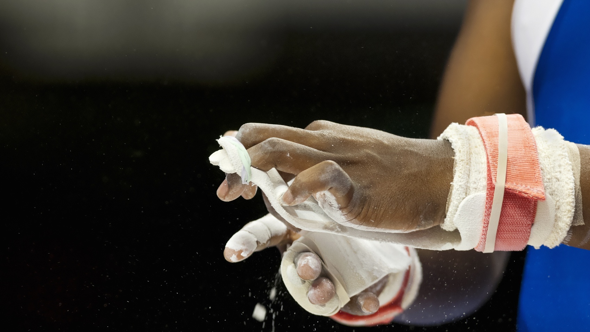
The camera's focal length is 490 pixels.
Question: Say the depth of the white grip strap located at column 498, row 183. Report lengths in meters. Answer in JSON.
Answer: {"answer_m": 0.322}

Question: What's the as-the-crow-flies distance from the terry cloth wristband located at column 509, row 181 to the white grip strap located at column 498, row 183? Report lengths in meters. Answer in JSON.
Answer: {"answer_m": 0.007}

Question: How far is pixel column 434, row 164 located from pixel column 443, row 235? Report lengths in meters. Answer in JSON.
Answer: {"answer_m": 0.053}

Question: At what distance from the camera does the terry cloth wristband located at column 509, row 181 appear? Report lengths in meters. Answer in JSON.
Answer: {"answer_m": 0.323}

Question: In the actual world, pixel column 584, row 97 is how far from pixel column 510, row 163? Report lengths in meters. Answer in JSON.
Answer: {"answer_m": 0.216}

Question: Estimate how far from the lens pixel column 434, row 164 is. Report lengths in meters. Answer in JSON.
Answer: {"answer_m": 0.346}

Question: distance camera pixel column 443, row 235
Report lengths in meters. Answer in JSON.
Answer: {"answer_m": 0.357}

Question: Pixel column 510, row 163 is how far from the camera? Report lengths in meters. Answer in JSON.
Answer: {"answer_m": 0.325}

